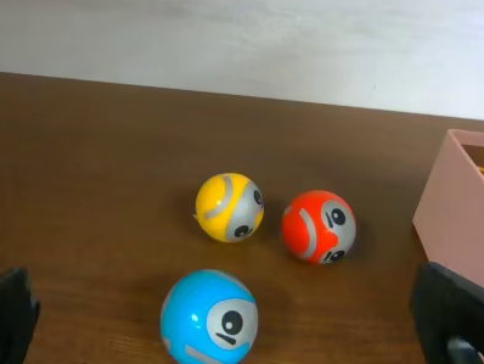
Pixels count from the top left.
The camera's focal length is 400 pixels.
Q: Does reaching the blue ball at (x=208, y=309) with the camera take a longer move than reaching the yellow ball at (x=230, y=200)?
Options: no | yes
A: no
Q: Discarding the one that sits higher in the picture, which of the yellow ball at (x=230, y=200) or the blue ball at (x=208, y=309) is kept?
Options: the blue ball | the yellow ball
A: the blue ball
